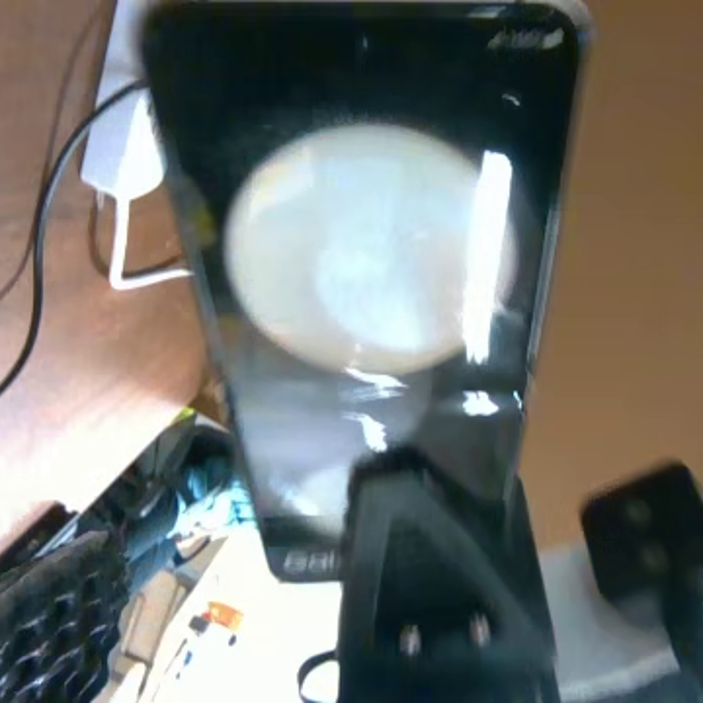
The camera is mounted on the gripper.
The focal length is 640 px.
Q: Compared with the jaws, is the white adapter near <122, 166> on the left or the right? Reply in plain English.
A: To line up with the white adapter near <122, 166>, the gripper must shift left.
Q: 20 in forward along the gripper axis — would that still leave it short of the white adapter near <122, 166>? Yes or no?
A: No
